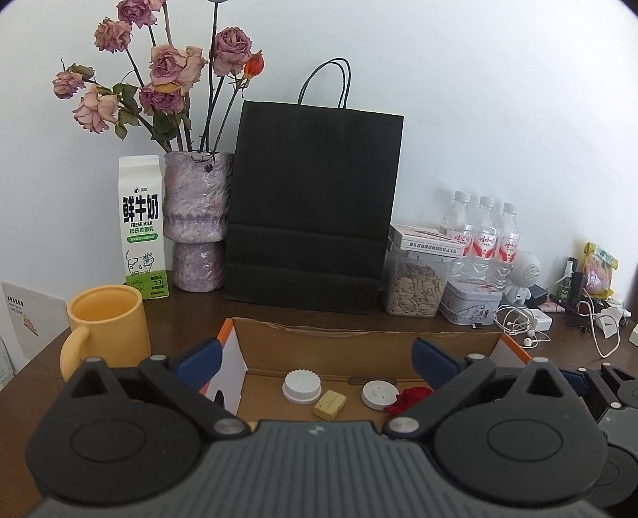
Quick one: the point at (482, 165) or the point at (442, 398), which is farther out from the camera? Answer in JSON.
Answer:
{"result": "point at (482, 165)"}
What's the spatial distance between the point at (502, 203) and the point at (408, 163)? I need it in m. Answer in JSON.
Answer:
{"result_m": 0.229}
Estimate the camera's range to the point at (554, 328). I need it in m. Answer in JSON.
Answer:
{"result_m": 0.480}
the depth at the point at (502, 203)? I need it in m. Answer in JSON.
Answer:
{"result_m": 0.539}
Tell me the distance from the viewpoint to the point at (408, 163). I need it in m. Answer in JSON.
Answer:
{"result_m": 0.530}
